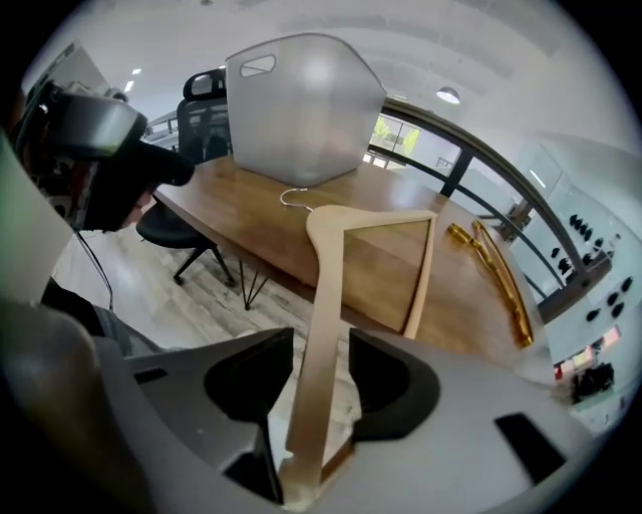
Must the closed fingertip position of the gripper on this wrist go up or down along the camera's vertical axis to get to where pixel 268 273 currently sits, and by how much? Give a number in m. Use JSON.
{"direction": "up", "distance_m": 0.032}

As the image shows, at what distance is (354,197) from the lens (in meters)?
0.27

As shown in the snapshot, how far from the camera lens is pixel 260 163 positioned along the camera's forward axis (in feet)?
0.82

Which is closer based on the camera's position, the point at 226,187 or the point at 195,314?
the point at 226,187

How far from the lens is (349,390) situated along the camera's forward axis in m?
0.61

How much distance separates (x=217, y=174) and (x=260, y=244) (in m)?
0.25

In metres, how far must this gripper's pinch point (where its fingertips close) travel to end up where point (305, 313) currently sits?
0.82

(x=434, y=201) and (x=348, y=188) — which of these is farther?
(x=434, y=201)

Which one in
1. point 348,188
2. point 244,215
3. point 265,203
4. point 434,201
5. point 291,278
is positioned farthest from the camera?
point 434,201

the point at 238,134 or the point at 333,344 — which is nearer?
the point at 333,344

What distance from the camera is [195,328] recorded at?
2.156 feet

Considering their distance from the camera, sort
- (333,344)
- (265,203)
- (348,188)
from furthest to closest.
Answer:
(348,188)
(265,203)
(333,344)

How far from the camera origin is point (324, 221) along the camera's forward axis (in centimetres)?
15.8

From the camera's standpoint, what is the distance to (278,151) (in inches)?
8.52

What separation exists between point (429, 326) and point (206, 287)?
1.11 meters

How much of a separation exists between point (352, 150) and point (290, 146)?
7.36 inches

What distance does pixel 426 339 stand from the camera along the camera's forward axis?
110 mm

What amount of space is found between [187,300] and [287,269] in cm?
104.1

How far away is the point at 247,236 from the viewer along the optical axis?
158 mm

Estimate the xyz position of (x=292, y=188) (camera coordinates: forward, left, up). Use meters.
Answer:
(0.251, 0.050, 0.115)

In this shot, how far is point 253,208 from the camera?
0.19 metres

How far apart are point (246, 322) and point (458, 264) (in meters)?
0.94

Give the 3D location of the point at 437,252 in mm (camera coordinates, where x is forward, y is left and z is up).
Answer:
(198, -179, 1)

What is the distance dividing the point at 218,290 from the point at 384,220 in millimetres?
1007

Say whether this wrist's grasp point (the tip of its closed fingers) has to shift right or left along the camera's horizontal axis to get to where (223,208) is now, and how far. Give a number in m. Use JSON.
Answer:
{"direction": "left", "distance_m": 0.130}

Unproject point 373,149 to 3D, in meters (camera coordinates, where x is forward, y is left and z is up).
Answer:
(0.630, -0.257, 0.510)

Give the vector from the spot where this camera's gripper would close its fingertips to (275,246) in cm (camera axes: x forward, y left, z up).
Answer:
(4.8, 4.1, 6.0)
